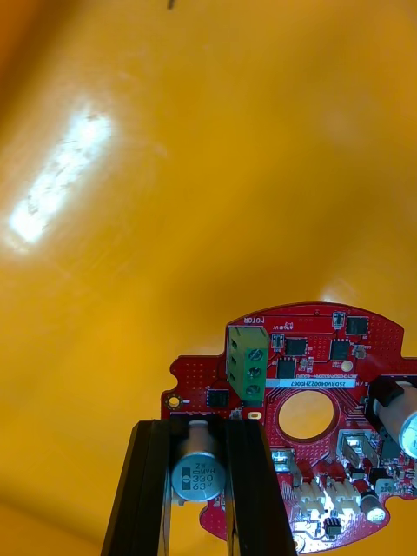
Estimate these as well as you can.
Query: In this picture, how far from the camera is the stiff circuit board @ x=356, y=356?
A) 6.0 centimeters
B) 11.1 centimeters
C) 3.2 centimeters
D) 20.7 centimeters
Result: B
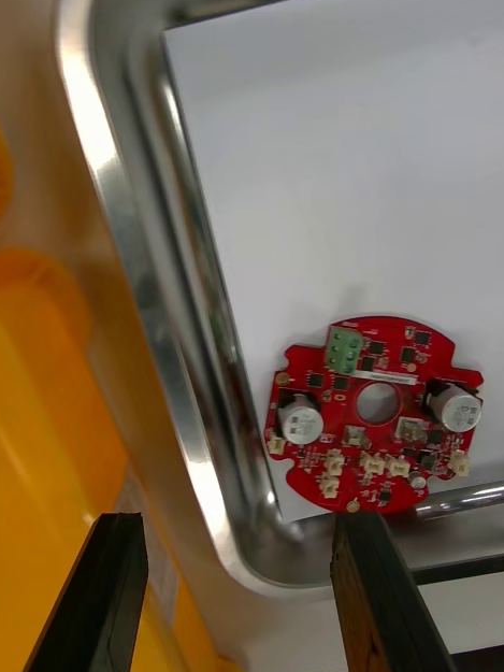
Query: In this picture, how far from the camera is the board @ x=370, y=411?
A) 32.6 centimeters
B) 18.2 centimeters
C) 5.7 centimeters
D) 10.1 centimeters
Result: B
